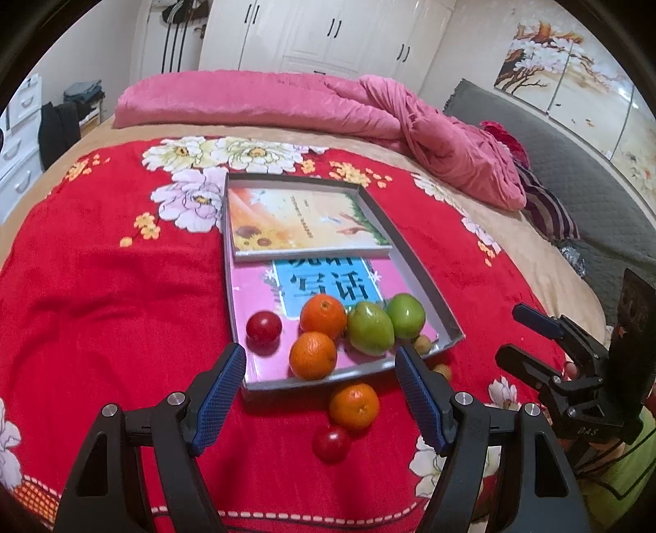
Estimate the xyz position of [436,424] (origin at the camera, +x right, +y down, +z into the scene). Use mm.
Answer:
(36, 46, 65)

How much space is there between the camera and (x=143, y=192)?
27.6cm

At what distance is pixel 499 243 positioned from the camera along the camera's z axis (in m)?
0.513

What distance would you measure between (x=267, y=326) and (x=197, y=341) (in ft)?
0.212

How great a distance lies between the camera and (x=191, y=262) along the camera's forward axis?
0.234 metres

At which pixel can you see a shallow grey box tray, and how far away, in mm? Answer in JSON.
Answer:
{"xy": [427, 279], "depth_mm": 293}

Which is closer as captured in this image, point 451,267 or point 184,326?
point 184,326

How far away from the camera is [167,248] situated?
0.232 metres

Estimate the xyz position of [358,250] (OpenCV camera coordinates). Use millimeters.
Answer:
(44, -38, 315)

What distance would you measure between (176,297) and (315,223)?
19.8 centimetres

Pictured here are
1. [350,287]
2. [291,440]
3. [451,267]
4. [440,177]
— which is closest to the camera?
[291,440]

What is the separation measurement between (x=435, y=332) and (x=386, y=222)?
0.578 feet

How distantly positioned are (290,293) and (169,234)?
15.6cm

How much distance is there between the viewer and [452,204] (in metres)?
0.521

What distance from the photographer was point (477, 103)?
4.565 ft

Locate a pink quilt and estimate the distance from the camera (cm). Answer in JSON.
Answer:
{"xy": [328, 107], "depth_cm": 63.5}

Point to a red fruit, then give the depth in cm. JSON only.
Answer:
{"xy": [331, 443], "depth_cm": 15.9}

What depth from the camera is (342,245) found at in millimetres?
307

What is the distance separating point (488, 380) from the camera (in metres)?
0.239

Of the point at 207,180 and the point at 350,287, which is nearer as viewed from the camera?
the point at 350,287

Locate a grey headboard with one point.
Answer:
(574,172)
